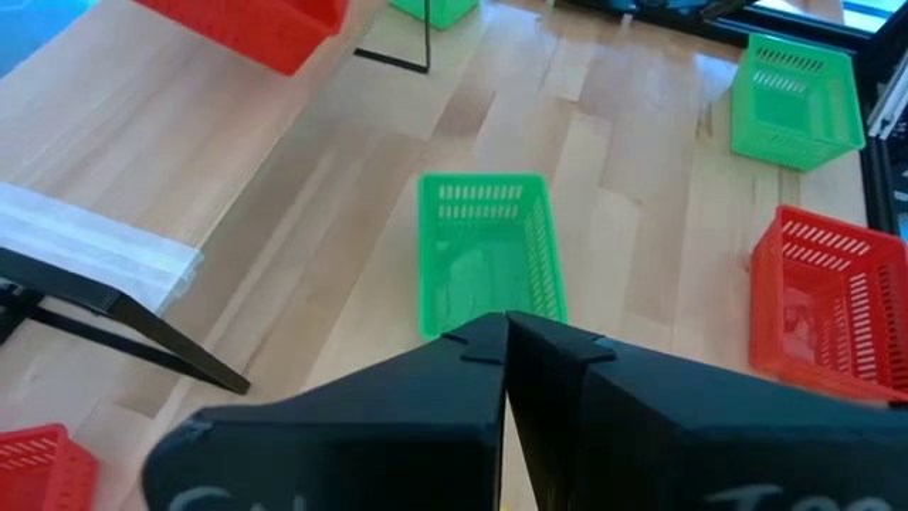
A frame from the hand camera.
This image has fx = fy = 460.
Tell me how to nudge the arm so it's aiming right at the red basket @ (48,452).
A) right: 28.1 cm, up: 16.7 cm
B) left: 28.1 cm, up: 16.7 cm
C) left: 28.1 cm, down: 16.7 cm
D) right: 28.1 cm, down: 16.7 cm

C

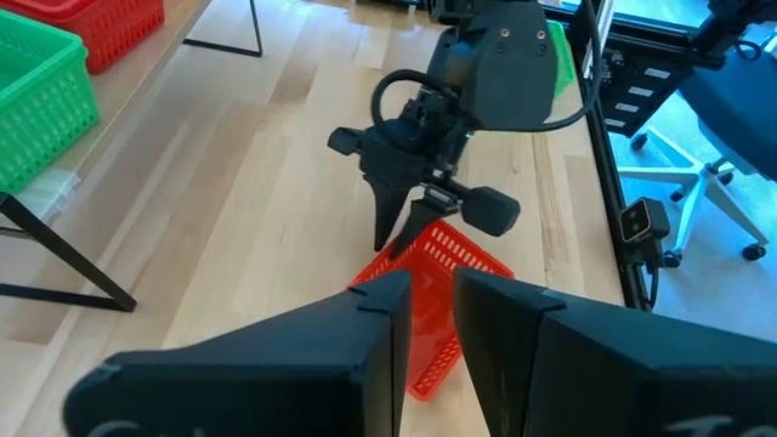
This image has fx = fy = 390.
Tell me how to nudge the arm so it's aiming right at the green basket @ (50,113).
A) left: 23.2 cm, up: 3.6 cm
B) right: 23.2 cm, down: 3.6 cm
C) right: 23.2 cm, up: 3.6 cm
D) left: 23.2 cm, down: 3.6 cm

A

